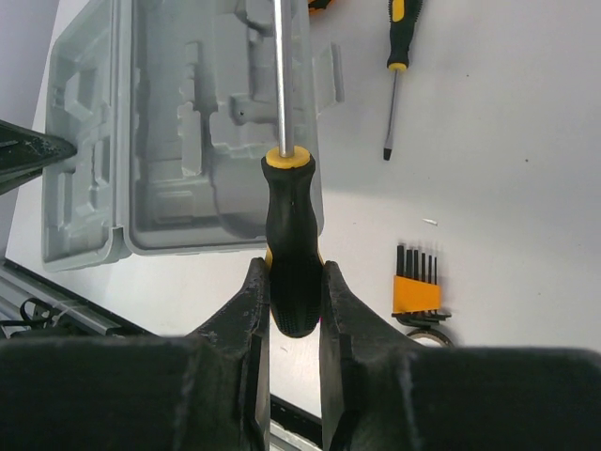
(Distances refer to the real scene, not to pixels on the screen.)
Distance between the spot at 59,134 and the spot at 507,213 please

14.0 inches

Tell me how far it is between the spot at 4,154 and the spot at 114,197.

5.1 inches

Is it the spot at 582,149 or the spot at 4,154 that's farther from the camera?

The spot at 4,154

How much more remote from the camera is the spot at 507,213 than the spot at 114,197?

1.4 inches

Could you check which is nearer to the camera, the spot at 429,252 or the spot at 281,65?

The spot at 281,65

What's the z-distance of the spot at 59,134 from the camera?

11.9 inches

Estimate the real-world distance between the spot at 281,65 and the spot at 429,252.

8.1 inches

